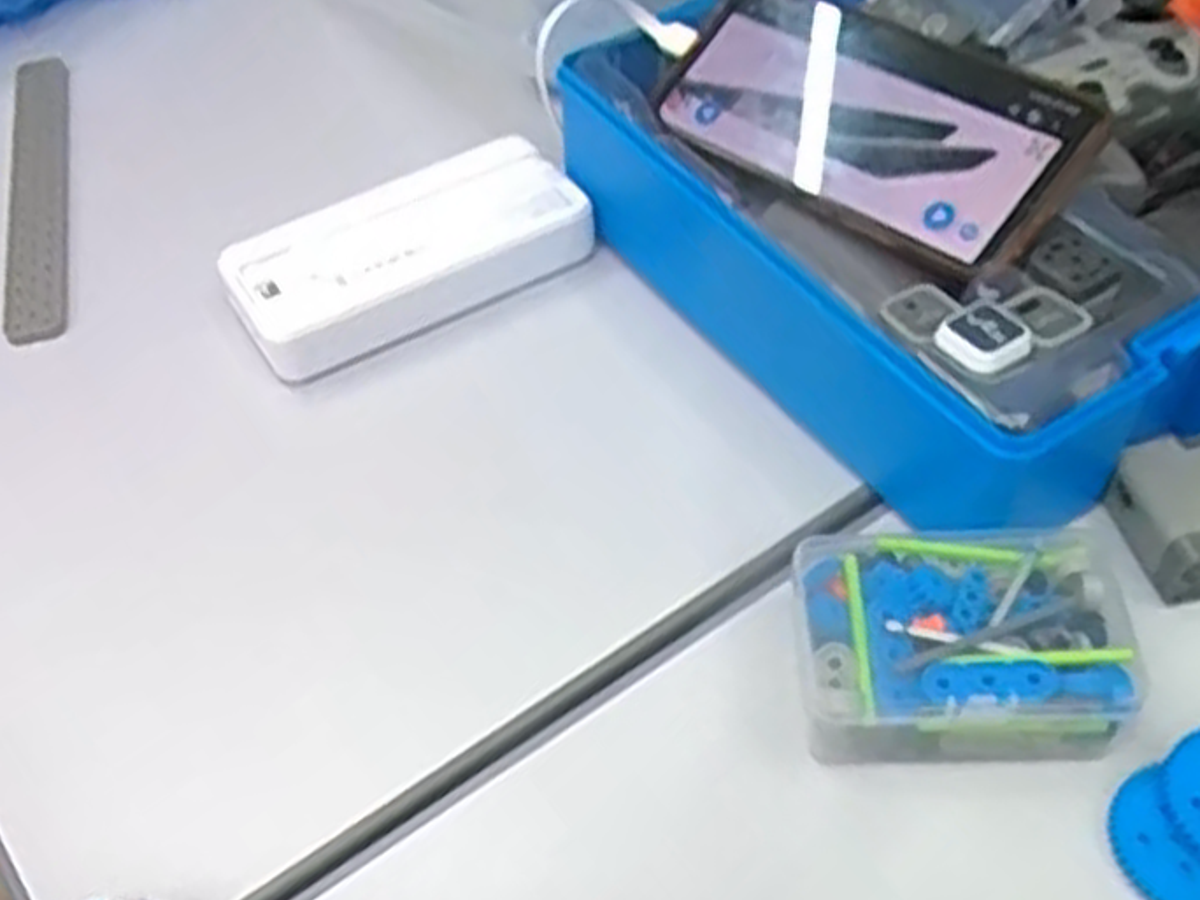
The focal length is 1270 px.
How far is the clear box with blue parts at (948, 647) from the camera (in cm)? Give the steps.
Opposite edges: (800, 650), (1137, 643)
Physical span ≈ 10.3 cm
Apparent span = √((1137 − 800)² + (650 − 643)²) = 337 px
Depth = focal length × physical span / apparent span = 1270 × 10.3 / 337 = 38.8 cm
